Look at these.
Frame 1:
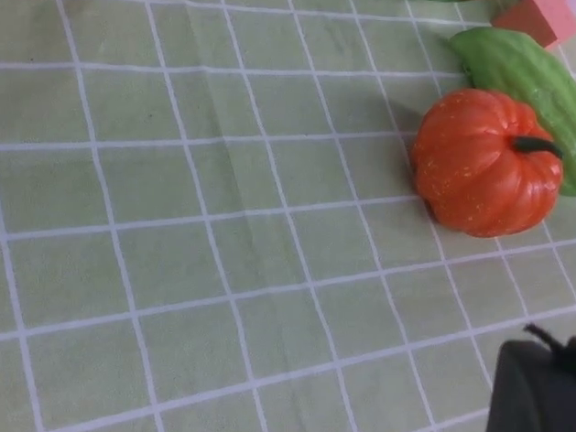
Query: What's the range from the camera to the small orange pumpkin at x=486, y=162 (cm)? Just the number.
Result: 43.3
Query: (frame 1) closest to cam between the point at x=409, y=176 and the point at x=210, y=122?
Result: point at x=210, y=122
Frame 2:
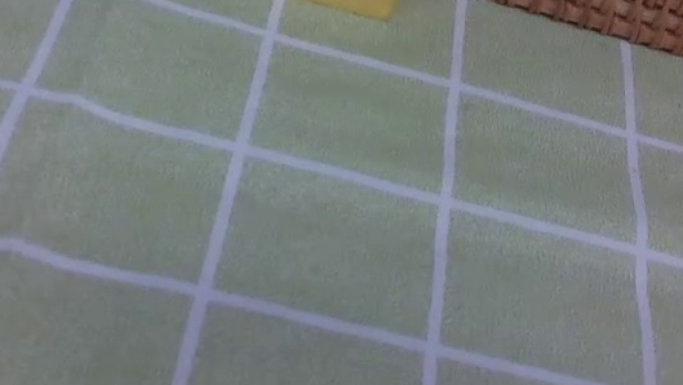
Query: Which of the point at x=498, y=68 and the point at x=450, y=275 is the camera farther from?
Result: point at x=498, y=68
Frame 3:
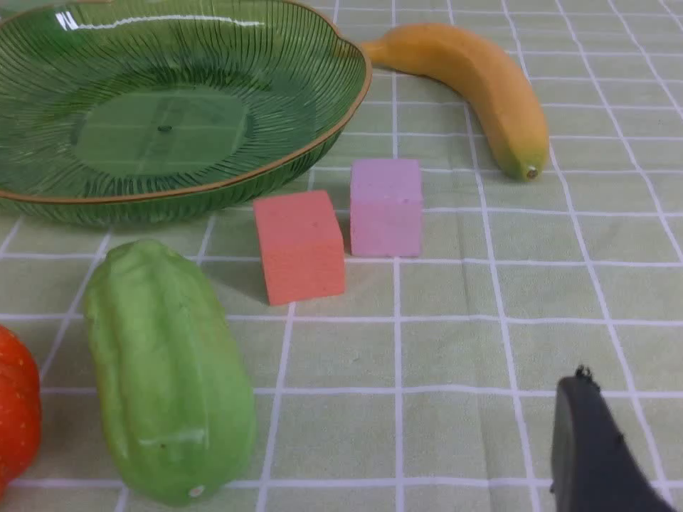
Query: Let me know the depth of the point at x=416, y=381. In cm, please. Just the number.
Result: 26.2
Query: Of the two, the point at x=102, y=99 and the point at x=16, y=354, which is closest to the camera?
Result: point at x=16, y=354
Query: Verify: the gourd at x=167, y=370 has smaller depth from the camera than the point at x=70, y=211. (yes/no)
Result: yes
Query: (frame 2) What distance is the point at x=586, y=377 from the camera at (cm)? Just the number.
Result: 23.7
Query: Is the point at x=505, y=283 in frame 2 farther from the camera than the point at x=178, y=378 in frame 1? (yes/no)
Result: no
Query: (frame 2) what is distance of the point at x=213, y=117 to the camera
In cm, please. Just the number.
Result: 25.6
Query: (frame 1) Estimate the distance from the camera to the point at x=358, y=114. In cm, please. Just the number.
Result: 45.6
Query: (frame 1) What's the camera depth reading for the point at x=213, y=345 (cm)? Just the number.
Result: 35.3
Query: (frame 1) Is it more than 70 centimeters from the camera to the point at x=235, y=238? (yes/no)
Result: no
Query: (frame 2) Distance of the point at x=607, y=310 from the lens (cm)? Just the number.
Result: 24.9
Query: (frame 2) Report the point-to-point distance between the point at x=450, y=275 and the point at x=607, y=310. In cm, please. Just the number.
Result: 3.5
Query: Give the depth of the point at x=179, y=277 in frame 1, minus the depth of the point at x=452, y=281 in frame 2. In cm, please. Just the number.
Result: 11.2
